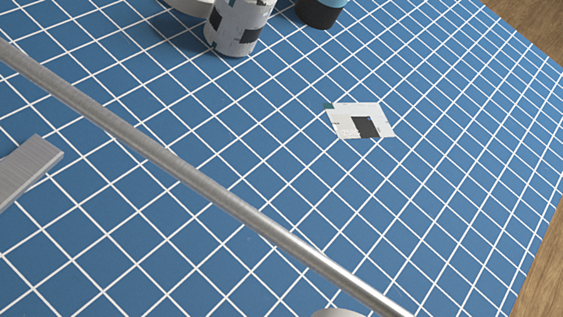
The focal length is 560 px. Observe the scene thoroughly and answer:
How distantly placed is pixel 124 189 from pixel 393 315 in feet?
0.950

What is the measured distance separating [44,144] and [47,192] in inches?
1.67

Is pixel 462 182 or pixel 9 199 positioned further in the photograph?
pixel 462 182

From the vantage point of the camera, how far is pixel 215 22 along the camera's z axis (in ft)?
2.054

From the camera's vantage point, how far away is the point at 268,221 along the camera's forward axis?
0.976 feet

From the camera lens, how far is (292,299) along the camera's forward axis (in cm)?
50.1

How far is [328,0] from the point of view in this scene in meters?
0.721

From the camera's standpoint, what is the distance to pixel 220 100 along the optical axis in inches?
23.99

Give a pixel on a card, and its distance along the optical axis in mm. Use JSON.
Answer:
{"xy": [358, 120], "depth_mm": 680}

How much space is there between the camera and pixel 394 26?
2.754 ft

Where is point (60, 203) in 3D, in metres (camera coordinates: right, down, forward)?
(-0.184, 0.037, 0.468)

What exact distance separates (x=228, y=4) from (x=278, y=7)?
0.165 m

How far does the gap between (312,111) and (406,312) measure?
387mm

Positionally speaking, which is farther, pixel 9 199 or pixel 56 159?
pixel 56 159

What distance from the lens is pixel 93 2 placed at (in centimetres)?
62.1

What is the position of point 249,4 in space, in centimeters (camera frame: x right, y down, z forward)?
(-3.3, -16.2, 59.3)

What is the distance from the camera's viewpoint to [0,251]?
0.426 m

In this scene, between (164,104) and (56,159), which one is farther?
(164,104)
